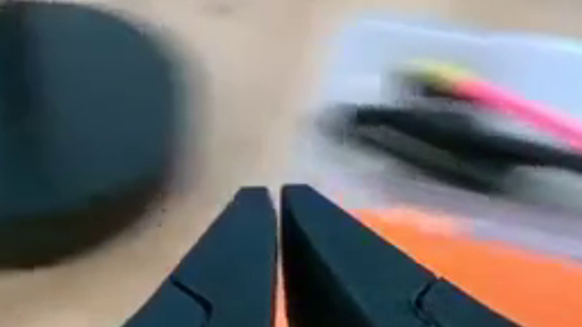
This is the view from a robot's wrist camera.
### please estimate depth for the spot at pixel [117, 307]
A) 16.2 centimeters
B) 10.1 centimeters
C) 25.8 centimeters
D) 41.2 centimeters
C)

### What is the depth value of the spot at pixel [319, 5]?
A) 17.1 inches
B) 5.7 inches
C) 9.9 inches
A)

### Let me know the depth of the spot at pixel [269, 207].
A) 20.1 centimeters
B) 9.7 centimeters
B)

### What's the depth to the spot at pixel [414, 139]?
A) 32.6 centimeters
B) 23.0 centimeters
A)

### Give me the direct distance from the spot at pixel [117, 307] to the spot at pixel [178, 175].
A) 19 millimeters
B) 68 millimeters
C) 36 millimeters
B)

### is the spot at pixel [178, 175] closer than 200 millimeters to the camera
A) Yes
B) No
B)

